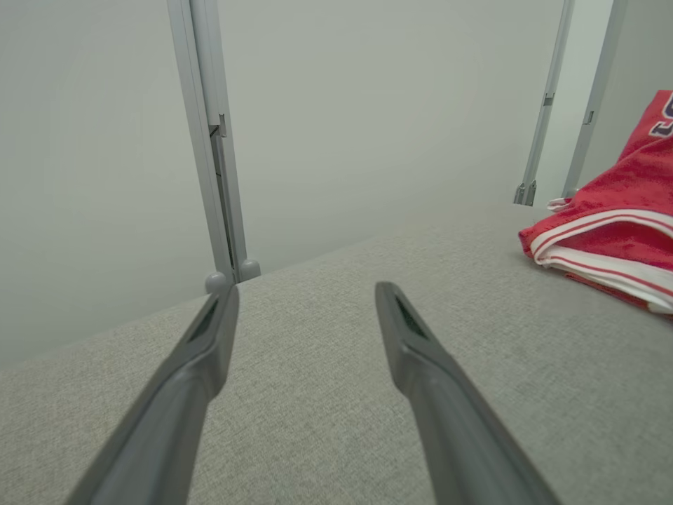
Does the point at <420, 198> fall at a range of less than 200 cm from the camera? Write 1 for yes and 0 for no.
1
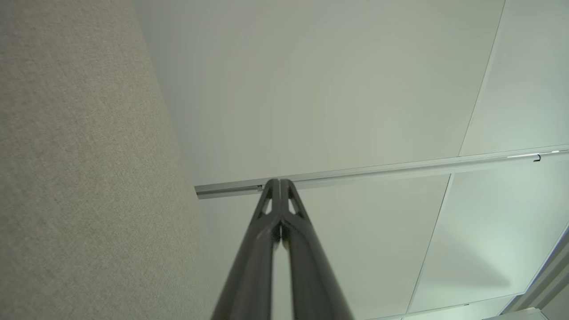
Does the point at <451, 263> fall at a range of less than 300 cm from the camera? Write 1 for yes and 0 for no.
1
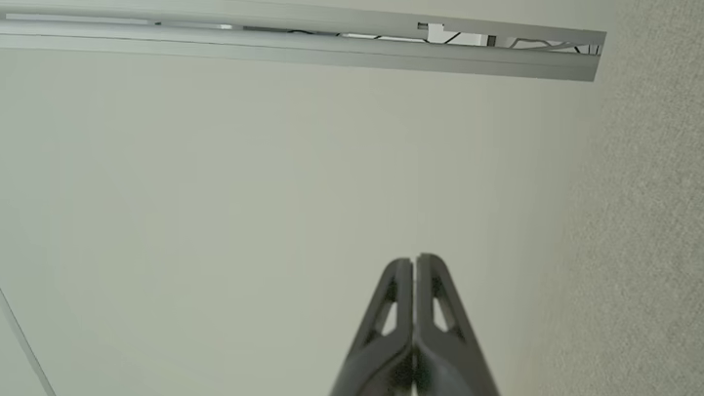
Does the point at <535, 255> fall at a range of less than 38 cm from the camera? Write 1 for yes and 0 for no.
0
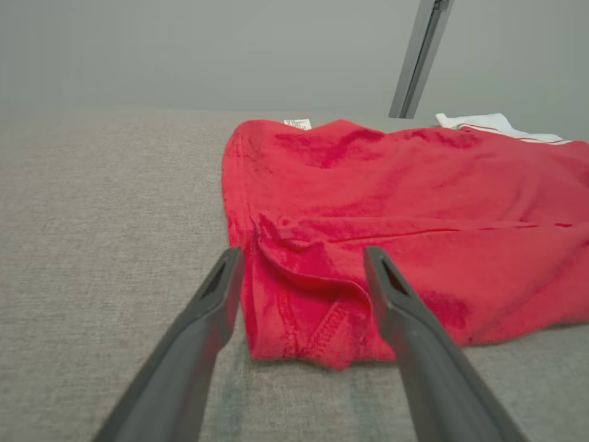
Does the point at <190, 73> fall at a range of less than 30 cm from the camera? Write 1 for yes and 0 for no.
0
